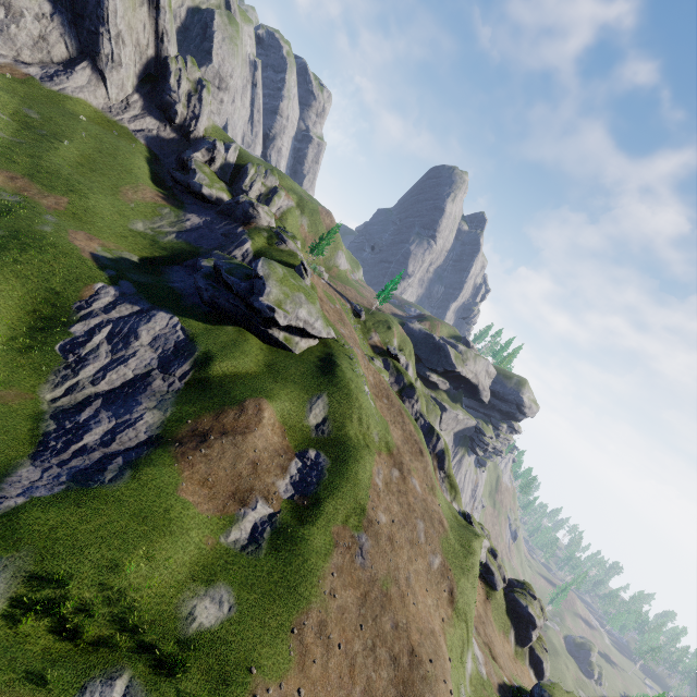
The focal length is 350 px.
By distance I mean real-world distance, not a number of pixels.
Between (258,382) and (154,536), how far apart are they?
51.8 ft

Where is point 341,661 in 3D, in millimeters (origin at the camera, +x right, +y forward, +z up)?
(-370, 18234, -16382)

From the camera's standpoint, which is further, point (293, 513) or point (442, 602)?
point (442, 602)

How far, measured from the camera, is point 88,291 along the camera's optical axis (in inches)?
1280

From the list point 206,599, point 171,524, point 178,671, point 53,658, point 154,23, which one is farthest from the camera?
point 154,23

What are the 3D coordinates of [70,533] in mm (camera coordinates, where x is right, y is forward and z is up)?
(-12862, 16109, -8533)

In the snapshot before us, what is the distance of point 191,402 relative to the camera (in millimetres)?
27984

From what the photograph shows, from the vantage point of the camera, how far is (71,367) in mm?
27766

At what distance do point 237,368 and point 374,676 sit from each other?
78.6 ft

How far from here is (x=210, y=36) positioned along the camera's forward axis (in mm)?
78000

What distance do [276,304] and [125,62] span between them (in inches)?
2161

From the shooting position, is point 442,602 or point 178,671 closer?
point 178,671

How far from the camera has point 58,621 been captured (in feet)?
45.5

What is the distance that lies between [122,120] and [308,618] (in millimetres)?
73297

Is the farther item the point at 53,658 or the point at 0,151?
the point at 0,151

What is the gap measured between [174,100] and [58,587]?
7178 cm

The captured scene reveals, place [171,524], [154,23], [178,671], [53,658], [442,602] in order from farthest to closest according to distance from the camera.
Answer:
[154,23], [442,602], [171,524], [178,671], [53,658]

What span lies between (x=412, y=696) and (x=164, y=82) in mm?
83808

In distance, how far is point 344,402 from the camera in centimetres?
3541

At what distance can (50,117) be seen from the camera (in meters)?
47.8

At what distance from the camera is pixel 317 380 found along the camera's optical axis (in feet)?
117

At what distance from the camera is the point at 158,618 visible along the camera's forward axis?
619 inches

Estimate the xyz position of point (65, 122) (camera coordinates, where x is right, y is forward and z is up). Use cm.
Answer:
(-3956, 4878, 3163)
